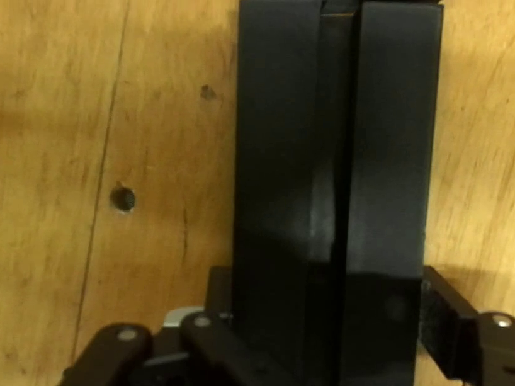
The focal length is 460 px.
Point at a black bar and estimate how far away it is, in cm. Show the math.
Position in the image: (401, 26)
Endpoints: (350, 192), (427, 198)
Size in pixels = sqrt((427 - 350)^2 + (198 - 192)^2) = 77 px
Physical size: about 2.5 cm
Depth = focal length * physical size / size in pixels = 460 * 2.5 / 77 = 14.9 cm
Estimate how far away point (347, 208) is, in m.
0.151
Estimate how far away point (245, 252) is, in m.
0.150
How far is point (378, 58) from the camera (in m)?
0.142
